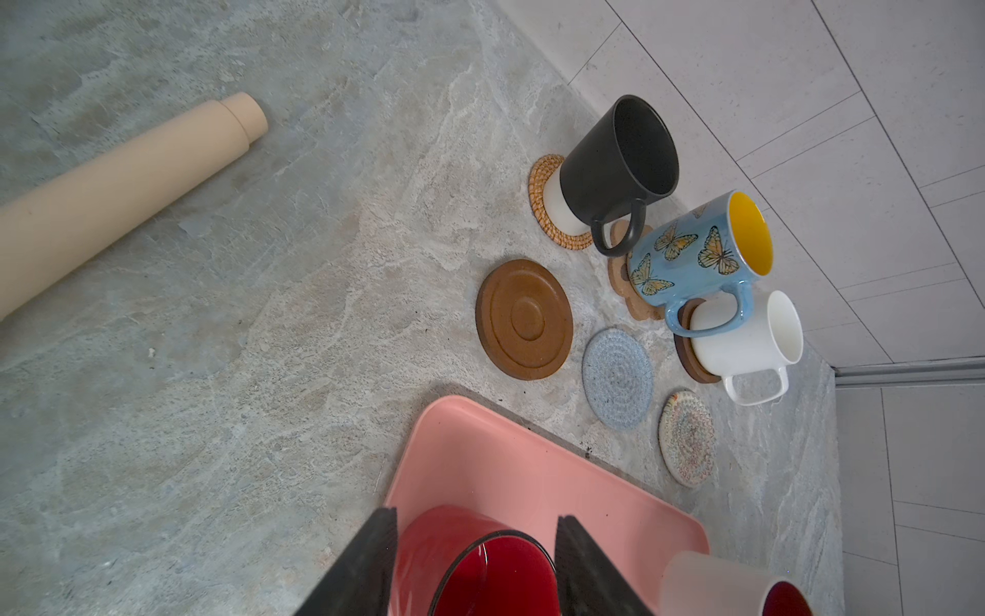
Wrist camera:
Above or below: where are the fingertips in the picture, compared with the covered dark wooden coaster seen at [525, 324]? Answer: below
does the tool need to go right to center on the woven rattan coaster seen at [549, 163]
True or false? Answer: true
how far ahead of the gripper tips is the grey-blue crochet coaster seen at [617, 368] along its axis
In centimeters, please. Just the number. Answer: 26.1
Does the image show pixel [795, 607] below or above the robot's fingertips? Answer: below
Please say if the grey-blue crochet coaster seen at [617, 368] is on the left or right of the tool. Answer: right
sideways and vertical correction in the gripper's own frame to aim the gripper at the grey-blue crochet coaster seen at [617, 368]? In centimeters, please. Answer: 16.2 right / 12.4 down
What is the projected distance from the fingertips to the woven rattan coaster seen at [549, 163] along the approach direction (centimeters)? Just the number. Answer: 36.7
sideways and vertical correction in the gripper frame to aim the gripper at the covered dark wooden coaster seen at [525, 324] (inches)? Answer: 2.0 right / 2.4 down
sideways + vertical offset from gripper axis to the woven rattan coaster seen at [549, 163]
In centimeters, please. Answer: 8.8 right / 6.7 up
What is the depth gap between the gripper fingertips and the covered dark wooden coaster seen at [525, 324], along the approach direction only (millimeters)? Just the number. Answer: 238
